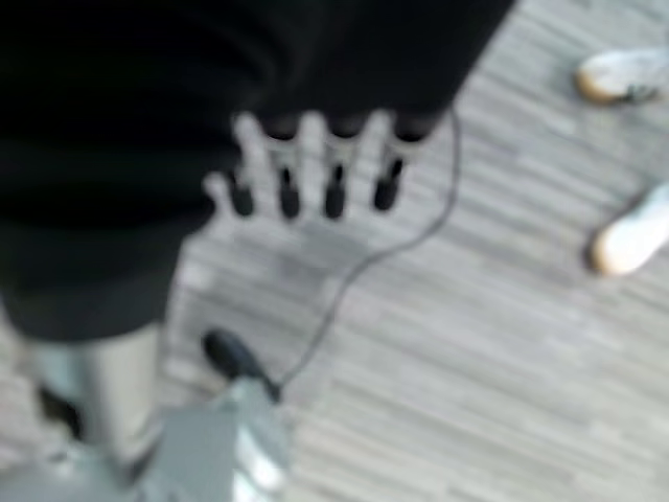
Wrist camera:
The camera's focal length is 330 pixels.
Input: What distance is point (x=398, y=210) from the camera at?
Output: 58.3 cm.
Input: how far apart point (x=534, y=200) and point (x=231, y=40)
Output: 67.6 cm.
Input: I need to know: is point (x=282, y=241) over 100 cm from the camera?
Output: No.
Input: What's the camera's distance to point (x=231, y=40)?
Output: 6.0 cm.
Input: What distance is point (x=358, y=101) from the camera at?
Output: 9.9 cm.
Input: Measure point (x=358, y=101) to point (x=585, y=284), straight line.
Output: 69.5 cm.
Input: how far is it point (x=398, y=210) to point (x=513, y=269)
Output: 23.2 cm.
Input: 120 cm — is point (x=513, y=269) closer than that to the camera?
Output: Yes.
